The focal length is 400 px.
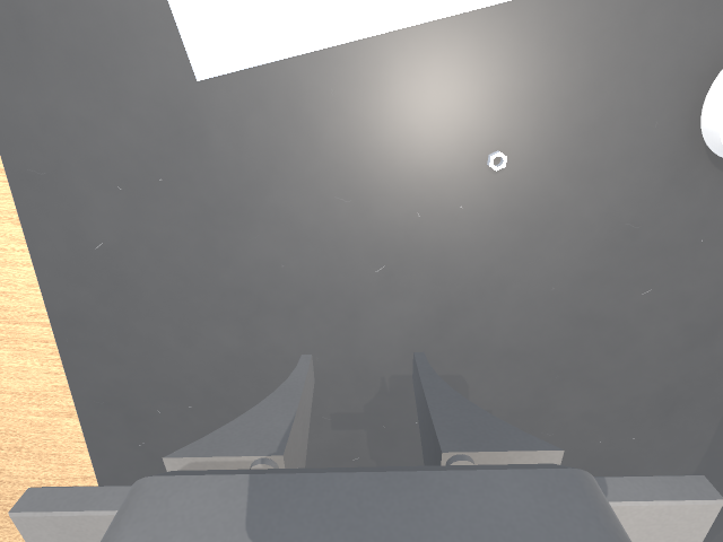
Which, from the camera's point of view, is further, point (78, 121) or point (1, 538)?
point (1, 538)

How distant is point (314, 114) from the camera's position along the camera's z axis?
1.014 feet

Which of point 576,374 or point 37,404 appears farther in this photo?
point 37,404

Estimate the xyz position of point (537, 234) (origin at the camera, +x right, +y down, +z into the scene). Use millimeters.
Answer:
(153, -32, 352)

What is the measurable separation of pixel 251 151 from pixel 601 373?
40.6 centimetres

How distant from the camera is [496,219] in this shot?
0.346 m

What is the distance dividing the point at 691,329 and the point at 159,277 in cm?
51.3

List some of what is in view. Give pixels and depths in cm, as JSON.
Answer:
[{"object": "nut", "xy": [502, 160], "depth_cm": 32.1}]

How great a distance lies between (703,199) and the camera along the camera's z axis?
33.7cm

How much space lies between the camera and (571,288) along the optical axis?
37.5cm

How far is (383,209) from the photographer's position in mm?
342

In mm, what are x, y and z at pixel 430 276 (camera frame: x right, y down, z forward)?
(64, 5, 370)

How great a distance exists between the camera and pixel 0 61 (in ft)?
0.964

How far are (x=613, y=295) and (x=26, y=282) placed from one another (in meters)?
1.541

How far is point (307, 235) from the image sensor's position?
0.353 m

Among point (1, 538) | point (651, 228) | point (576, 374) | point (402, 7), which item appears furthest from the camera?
point (1, 538)

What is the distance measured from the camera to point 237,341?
1.323 feet
